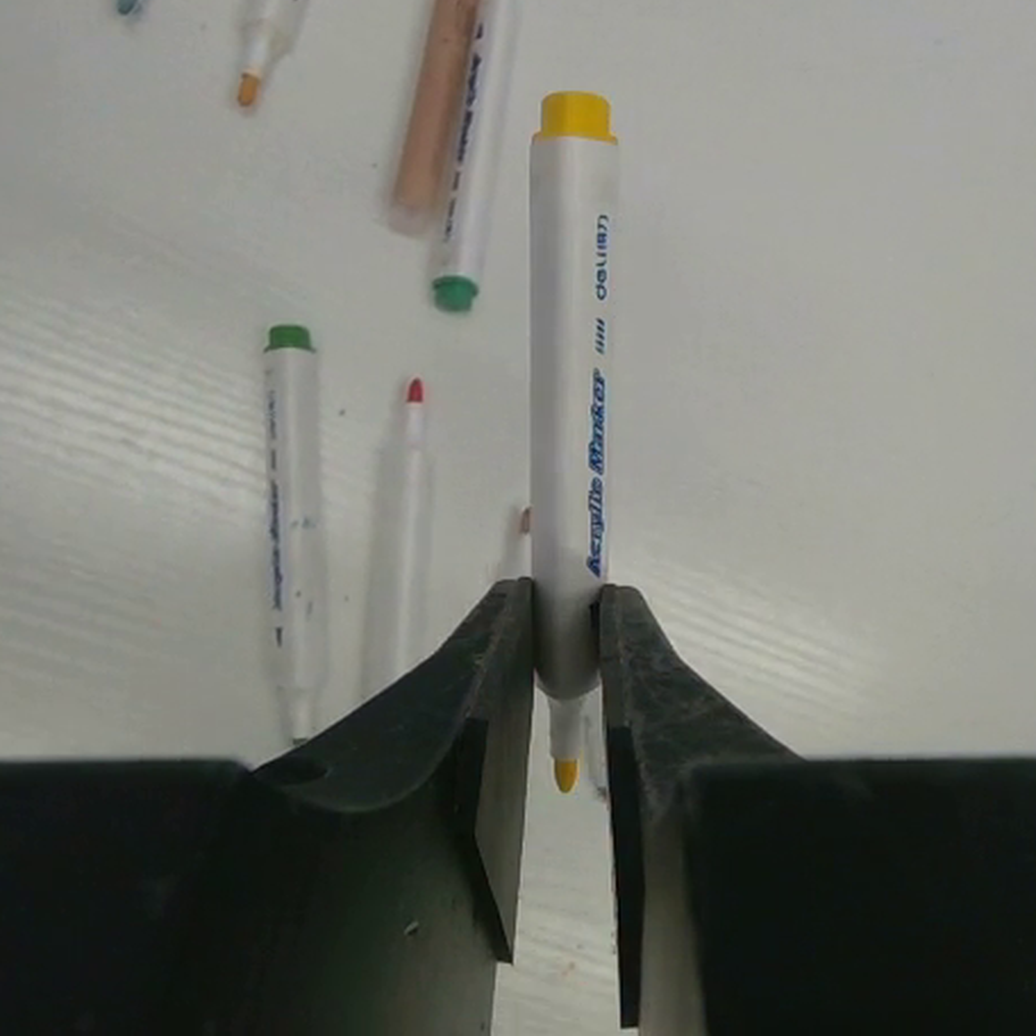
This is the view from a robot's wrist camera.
Operator: What's the white plastic pen barrel @ column 575, row 148's width?
A) 0.5 in
B) 0.9 in
Robot: A) 0.5 in
Operator: How much distance lies between the green cap @ column 287, row 337 and the white plastic pen barrel @ column 575, row 148, point to point?
A) 5.0 in
B) 8.7 in
Robot: A) 5.0 in
Operator: I need the length of the white plastic pen barrel @ column 575, row 148.
A) 2.5 in
B) 4.4 in
Robot: B) 4.4 in
